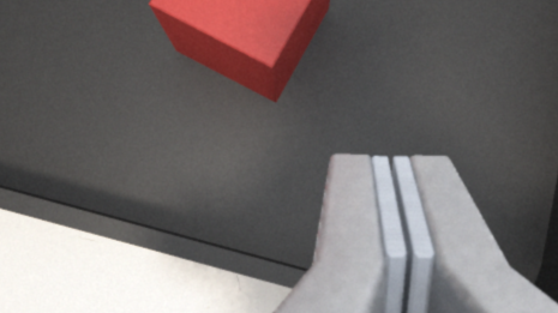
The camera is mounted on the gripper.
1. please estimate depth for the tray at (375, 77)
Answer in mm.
202
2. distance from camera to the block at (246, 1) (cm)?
16
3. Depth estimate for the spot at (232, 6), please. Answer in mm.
164
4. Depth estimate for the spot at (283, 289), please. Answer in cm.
19
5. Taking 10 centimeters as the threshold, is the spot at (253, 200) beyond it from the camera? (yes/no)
yes
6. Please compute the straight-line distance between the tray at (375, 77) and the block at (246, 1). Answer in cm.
6
